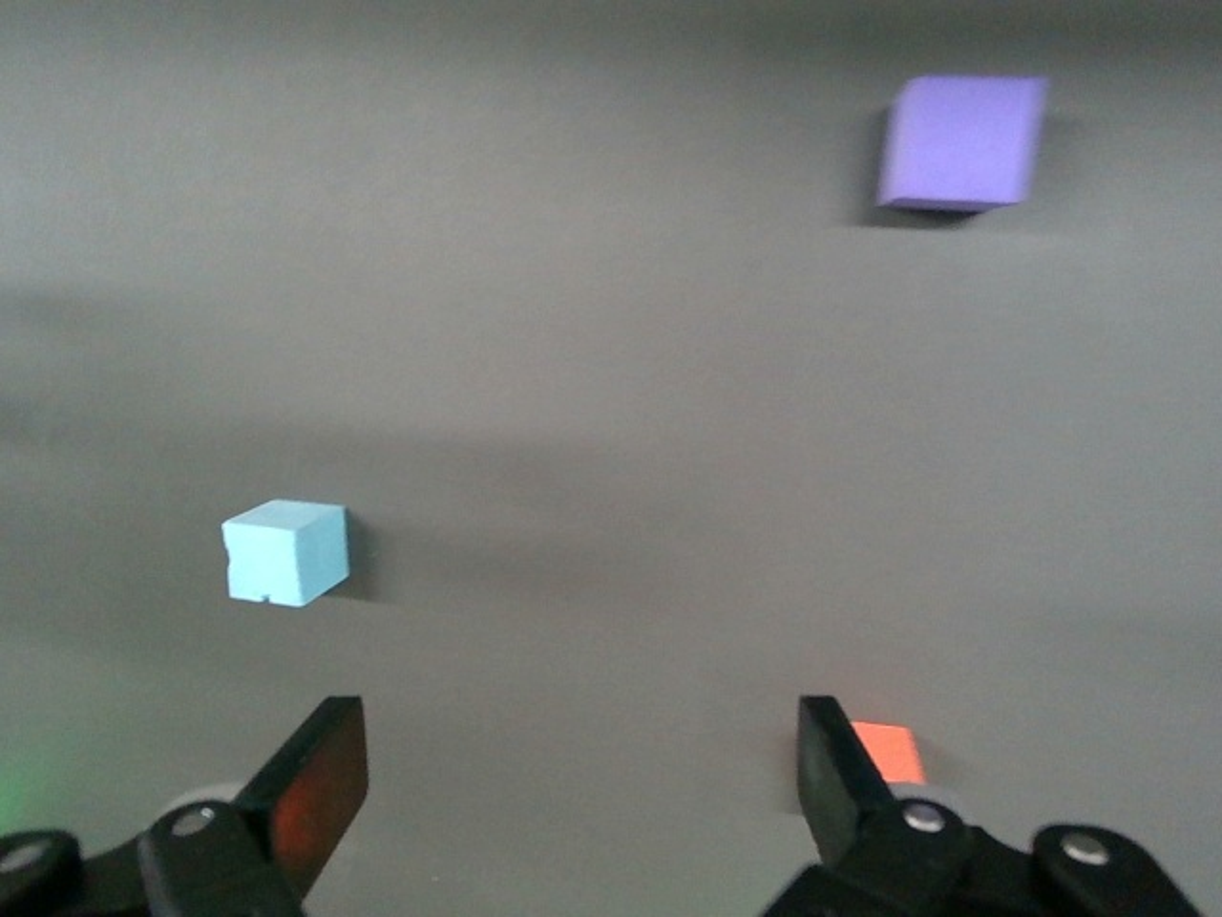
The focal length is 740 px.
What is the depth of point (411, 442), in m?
0.55
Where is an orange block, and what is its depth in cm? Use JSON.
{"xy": [888, 744], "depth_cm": 51.2}
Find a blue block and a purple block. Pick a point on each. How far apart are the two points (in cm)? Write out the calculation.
Blue block: pixel (287, 545), depth ≈ 52.7 cm
Purple block: pixel (961, 132), depth ≈ 38.5 cm
Offset in the image plane ≈ 47.7 cm
Depth offset = 52.7 − 38.5 = 14.2 cm
Straight-line distance = √(offset in the image plane² + depth offset²) = √(47.7² + 14.2²) = 49.8 cm
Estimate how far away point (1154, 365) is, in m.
0.44
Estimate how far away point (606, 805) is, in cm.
59.5
